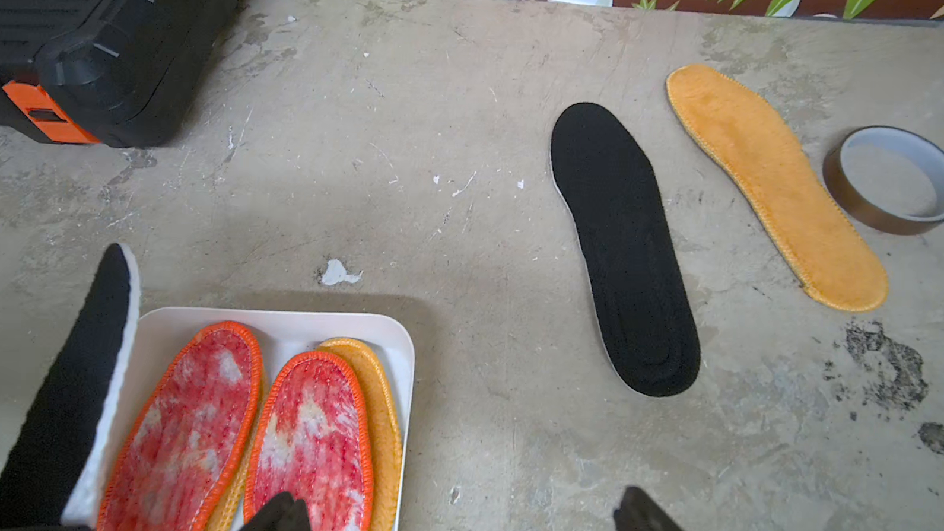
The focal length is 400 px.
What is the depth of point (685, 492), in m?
0.241
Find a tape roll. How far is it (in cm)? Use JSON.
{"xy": [898, 140], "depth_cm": 32.2}
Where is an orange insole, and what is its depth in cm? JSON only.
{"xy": [309, 444], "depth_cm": 24.0}
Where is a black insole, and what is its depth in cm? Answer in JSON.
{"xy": [601, 168], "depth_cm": 32.8}
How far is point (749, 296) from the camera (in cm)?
28.9
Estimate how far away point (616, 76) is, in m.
0.379
